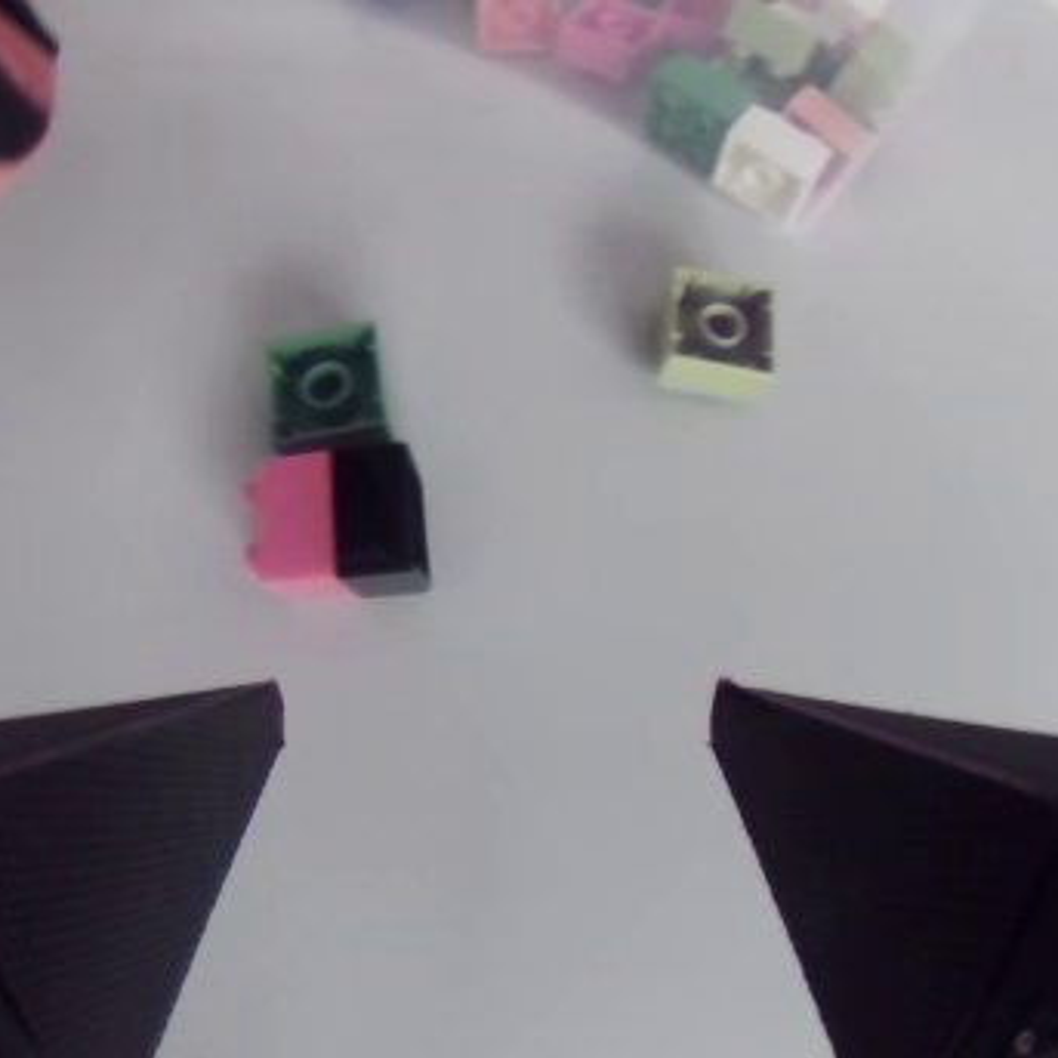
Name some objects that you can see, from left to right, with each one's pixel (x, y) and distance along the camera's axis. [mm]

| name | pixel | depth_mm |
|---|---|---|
| pink toy block | [291, 553] | 160 |
| green toy block | [325, 387] | 185 |
| black toy block | [377, 488] | 164 |
| pink toy block | [609, 41] | 199 |
| green toy block | [692, 109] | 202 |
| green toy block | [717, 328] | 190 |
| white toy block | [772, 168] | 198 |
| clear plastic container | [775, 103] | 178 |
| green toy block | [785, 38] | 150 |
| pink toy block | [809, 109] | 173 |
| green toy block | [877, 72] | 140 |

